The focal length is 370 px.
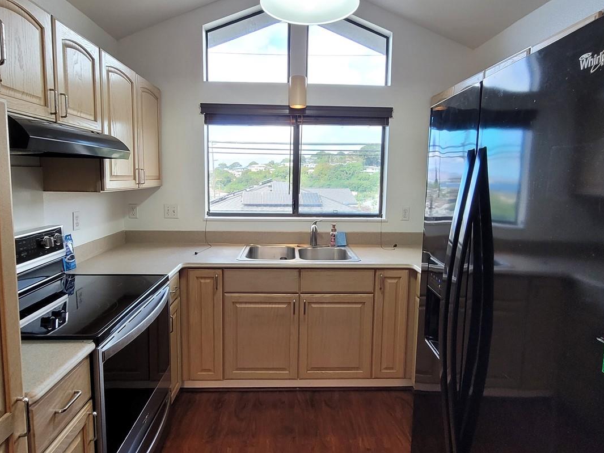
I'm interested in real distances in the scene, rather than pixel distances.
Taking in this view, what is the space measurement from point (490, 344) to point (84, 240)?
2366mm

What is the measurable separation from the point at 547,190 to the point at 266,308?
1.94m

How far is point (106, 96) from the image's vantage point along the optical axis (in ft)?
6.43

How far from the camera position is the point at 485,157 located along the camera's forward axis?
38.1 inches

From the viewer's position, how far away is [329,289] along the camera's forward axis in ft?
7.99

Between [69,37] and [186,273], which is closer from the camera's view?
[69,37]

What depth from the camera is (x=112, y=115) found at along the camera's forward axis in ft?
6.66

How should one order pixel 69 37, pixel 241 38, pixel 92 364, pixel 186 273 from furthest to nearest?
1. pixel 241 38
2. pixel 186 273
3. pixel 69 37
4. pixel 92 364

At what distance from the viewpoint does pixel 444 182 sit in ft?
4.03

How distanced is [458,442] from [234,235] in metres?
2.19

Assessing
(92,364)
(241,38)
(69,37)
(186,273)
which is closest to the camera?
(92,364)

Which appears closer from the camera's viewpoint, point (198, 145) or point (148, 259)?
point (148, 259)

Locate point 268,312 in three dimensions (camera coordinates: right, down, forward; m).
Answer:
(-0.23, 0.56, 2.44)

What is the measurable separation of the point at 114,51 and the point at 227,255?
178cm

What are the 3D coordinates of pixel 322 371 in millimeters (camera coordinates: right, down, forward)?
(137, 979, 2527)

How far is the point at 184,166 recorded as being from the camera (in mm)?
2903

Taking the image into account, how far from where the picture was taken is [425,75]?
2926 mm

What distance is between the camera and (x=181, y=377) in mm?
2424

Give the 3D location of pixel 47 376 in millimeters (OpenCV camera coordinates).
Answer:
(-694, 405, 997)

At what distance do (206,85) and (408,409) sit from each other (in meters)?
2.72

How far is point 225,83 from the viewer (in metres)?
2.83

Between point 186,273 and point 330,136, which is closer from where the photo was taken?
point 186,273

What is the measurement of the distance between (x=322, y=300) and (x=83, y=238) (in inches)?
63.3
